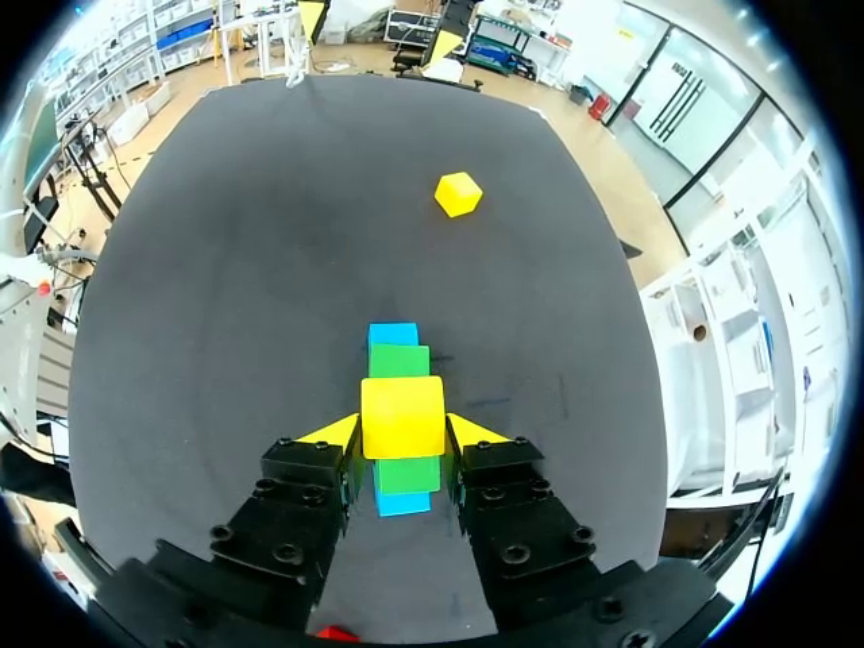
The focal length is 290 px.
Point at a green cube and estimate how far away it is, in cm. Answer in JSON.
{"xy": [392, 361], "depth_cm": 14.2}
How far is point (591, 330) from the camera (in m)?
0.253
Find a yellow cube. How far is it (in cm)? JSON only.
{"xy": [456, 195], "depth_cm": 24.4}
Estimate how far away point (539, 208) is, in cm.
30.5
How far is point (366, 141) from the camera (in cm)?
29.2
